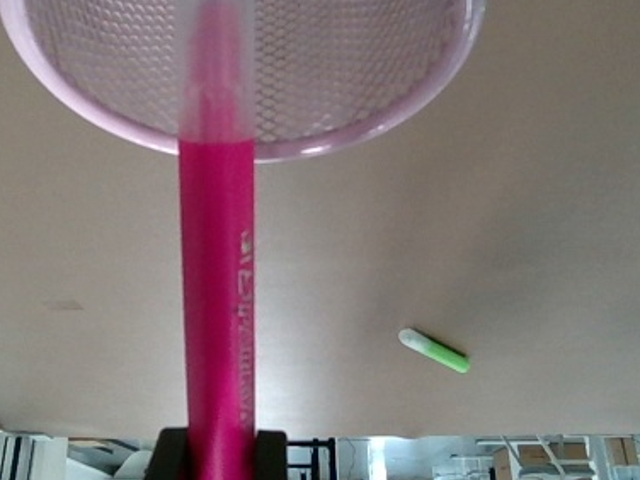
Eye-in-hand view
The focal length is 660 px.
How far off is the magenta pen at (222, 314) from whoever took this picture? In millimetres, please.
121 millimetres
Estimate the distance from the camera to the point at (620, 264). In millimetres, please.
491 millimetres
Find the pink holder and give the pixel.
(45, 58)
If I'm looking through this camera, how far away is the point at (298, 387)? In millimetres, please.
814 millimetres
